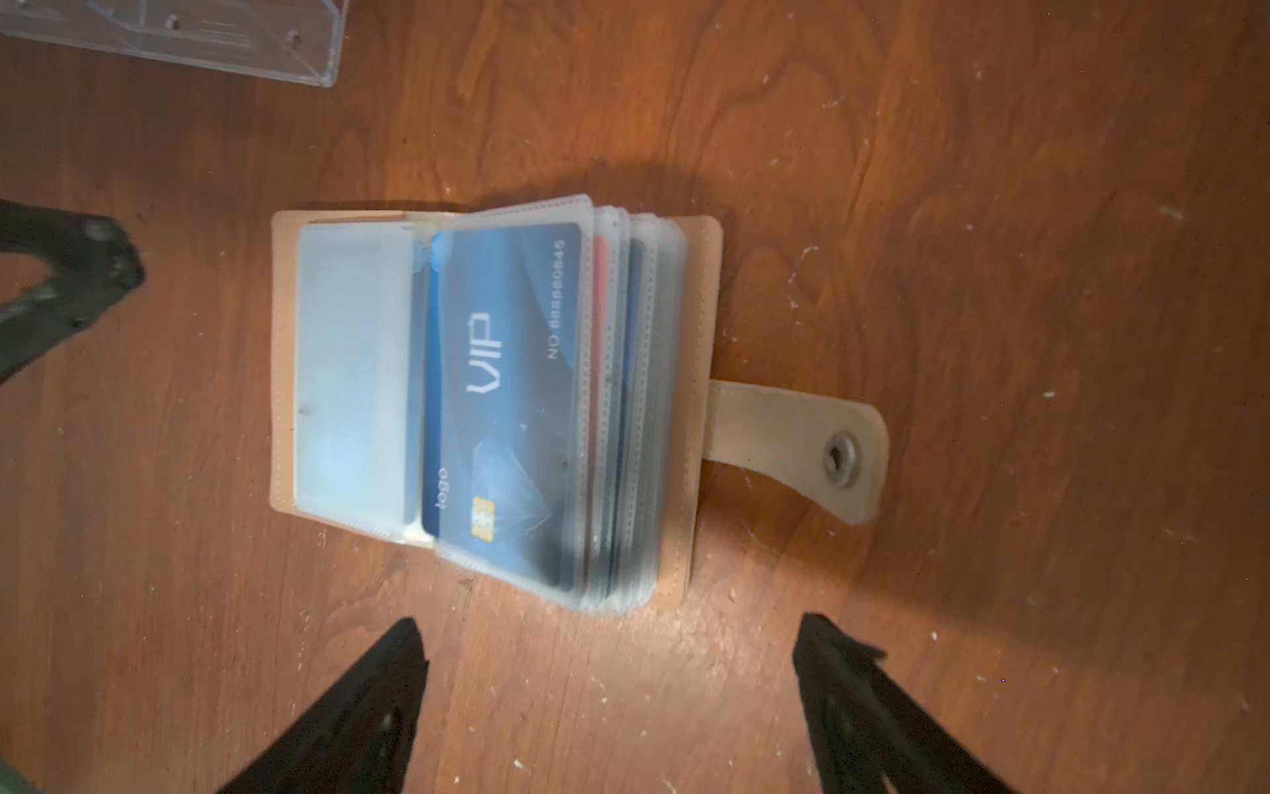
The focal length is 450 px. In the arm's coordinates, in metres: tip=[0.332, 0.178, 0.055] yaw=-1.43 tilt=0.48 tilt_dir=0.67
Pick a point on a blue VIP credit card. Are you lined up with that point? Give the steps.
Blue VIP credit card: at (500, 359)
Going straight down, the gripper lands at: (640, 585)
Gap right in the picture ~ -0.036 m
Gap up in the picture ~ 0.058 m
Picture right, in the arm's axes = (cos(yaw), sin(yaw)) = (cos(-1.43), sin(-1.43)) = (0.140, -0.990)
Picture up, in the arm's axes = (-sin(yaw), cos(yaw)) = (0.990, 0.140)
Move = gap right * picture right + gap up * picture up = -0.036 * (0.140, -0.990) + 0.058 * (0.990, 0.140) = (0.052, 0.044) m
Goal = tip + move = (0.332, 0.178) + (0.052, 0.044) = (0.384, 0.222) m
Distance to move = sqrt(0.052**2 + 0.044**2) = 0.068 m
Lined up (within 0.02 m)? 0.068 >= 0.02, so no
